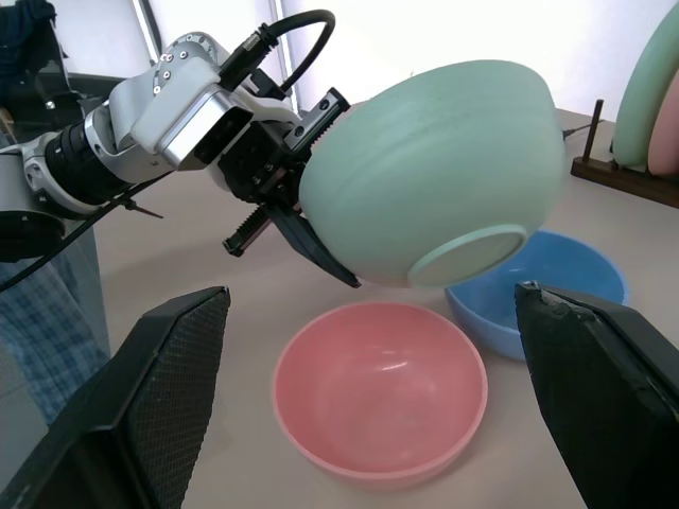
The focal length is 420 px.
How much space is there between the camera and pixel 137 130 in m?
0.198

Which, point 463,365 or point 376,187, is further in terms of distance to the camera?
point 463,365

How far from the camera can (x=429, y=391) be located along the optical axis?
0.994 feet

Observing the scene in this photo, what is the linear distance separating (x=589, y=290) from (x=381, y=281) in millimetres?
214

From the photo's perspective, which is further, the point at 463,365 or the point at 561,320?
the point at 463,365

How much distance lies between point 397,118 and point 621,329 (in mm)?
116

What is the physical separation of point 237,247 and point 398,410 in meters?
0.160

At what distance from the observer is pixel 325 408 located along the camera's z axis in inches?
11.66

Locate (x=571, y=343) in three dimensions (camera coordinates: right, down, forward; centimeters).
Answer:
(4.3, 1.6, 7.5)

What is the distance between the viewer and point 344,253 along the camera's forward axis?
20.0 cm

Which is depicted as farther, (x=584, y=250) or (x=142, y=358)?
(x=584, y=250)

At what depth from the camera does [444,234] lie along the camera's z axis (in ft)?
0.594

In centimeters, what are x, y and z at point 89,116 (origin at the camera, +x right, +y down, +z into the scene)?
(-16.2, -9.2, 27.5)

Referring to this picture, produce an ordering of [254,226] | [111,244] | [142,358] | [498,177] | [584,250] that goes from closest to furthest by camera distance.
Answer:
[142,358] → [498,177] → [254,226] → [584,250] → [111,244]

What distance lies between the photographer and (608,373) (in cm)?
6.5

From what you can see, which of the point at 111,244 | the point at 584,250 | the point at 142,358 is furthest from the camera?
the point at 111,244

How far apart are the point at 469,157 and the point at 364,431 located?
0.203 metres

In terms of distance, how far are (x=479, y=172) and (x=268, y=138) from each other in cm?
11.0

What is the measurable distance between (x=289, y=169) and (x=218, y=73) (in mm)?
58

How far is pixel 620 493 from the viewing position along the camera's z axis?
0.065 meters

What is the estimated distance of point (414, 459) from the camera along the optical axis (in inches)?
10.36

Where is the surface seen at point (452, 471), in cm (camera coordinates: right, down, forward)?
(7.3, 13.4, 25.6)

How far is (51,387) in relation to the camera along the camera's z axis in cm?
91.4
